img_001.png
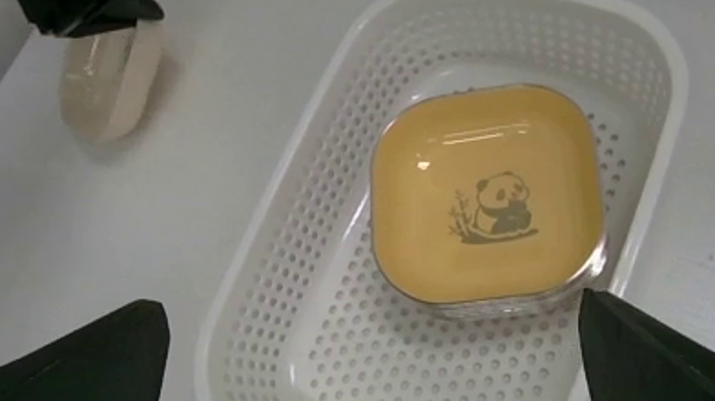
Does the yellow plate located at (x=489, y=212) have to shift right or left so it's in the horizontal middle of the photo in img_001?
Left
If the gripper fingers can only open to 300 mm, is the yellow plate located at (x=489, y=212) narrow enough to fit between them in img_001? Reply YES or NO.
YES
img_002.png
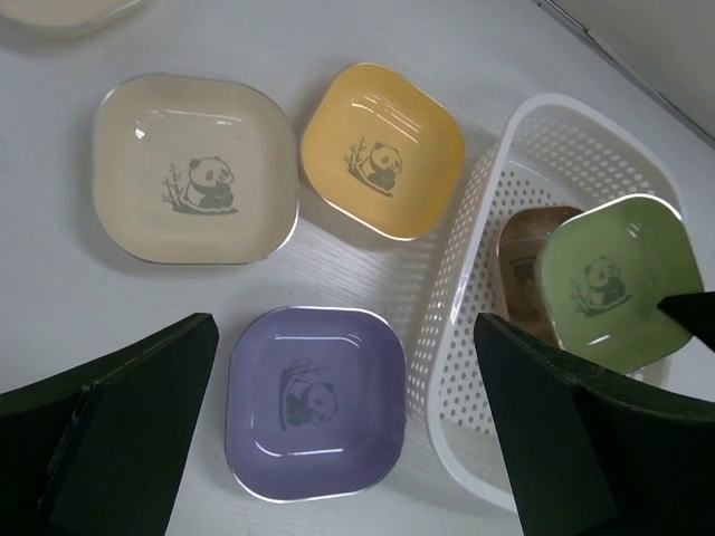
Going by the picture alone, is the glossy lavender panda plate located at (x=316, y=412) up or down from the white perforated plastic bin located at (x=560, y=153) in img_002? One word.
Down
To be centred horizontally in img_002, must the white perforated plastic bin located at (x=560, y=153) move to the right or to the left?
Left
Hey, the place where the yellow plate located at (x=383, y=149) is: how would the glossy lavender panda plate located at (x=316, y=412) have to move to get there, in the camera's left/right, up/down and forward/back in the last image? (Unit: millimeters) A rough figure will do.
Right 59 mm, then up 233 mm, then forward 52 mm
